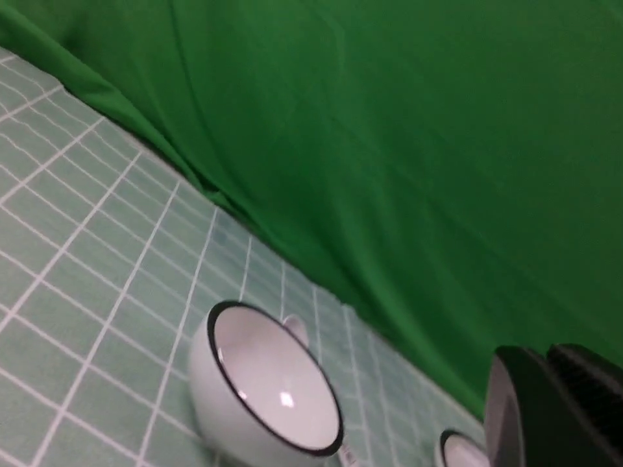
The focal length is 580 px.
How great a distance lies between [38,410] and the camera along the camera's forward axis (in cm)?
28.5

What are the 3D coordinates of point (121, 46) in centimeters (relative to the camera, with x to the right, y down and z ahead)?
(-19.5, -19.3, 60.9)

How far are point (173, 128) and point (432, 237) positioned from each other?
1.059ft

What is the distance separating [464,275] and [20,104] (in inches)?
20.22

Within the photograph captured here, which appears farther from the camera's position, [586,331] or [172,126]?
[586,331]

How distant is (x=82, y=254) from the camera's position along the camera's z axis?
0.41 metres

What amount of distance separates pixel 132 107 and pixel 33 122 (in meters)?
0.14

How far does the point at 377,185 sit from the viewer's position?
669 millimetres

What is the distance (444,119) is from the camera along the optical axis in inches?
25.37

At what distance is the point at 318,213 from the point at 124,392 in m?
0.38

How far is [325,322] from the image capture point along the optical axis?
24.96 inches

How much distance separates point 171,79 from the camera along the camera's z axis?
618 mm

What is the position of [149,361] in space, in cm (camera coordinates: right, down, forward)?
(-10.3, 8.2, 37.3)

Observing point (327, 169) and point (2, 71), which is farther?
point (327, 169)

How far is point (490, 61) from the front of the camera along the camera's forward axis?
24.47 inches

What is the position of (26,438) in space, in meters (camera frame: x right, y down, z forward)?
(-0.131, 0.094, 0.269)

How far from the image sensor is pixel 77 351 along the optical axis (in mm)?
333

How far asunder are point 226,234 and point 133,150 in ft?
0.42

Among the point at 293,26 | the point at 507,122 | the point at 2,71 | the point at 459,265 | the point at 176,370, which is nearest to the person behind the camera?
the point at 176,370

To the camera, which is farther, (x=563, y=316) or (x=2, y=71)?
(x=563, y=316)

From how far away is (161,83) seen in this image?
61.9 centimetres

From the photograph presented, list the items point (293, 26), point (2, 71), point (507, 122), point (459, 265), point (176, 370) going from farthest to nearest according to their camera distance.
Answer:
point (459, 265)
point (507, 122)
point (293, 26)
point (2, 71)
point (176, 370)

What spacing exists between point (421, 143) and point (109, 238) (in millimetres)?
360
